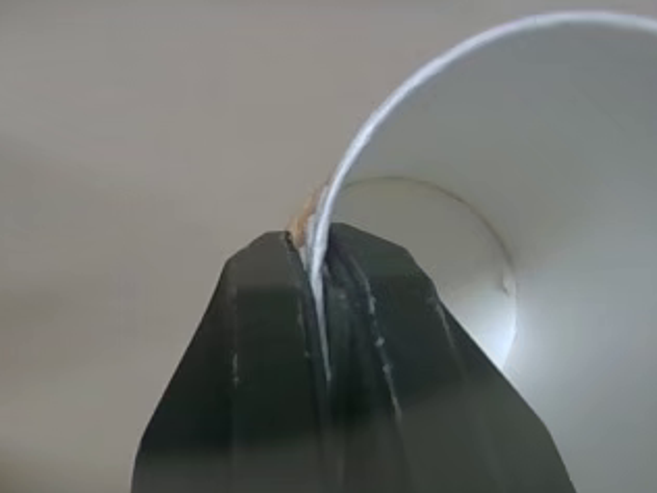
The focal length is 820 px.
### Can you tell me whether the spot at 258,321 or the spot at 570,350 is closer to the camera?
spot at 258,321

### Estimate how far from the lens the spot at 489,402 is. In mm, please.
69

### What's the 3D distance the spot at 576,358 to the spot at 466,192, in mm?
37

### Range to the spot at 373,352, in mm?
73

